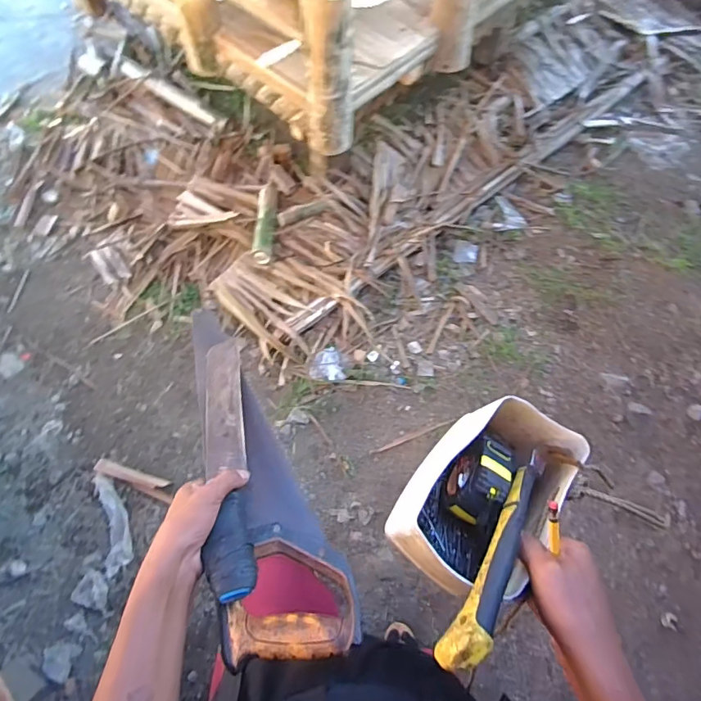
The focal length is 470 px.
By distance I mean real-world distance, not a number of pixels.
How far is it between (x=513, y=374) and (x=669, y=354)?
0.586 metres

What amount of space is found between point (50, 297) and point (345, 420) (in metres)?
1.199

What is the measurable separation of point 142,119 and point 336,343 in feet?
4.420

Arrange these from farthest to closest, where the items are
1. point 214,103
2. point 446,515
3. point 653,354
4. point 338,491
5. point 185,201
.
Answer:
point 214,103
point 185,201
point 653,354
point 338,491
point 446,515

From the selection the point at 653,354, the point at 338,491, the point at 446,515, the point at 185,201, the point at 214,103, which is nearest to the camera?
the point at 446,515

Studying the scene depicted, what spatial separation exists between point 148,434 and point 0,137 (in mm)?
1511

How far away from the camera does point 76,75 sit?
85.78 inches

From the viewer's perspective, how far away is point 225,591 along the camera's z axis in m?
0.435

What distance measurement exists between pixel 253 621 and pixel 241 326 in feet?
4.440

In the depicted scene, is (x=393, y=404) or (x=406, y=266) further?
(x=406, y=266)

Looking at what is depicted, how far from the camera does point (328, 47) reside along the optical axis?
87.7 centimetres

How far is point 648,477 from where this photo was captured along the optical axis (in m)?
1.471

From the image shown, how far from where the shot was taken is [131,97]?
2101 millimetres

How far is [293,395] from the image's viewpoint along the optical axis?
5.264ft

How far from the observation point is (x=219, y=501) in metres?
0.486

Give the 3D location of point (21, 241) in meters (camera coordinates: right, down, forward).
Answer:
(-1.283, -0.427, 1.849)

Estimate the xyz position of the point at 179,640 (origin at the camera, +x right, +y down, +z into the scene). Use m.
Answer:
(-0.152, 0.258, 0.421)

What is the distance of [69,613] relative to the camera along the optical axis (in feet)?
4.371

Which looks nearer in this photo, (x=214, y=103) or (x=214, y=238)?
(x=214, y=238)

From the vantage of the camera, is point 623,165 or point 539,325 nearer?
point 539,325

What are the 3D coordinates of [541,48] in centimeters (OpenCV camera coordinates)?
(92.9, -146.7, 230.3)

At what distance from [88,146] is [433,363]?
5.462 feet

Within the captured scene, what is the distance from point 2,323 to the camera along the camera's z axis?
172.1 cm
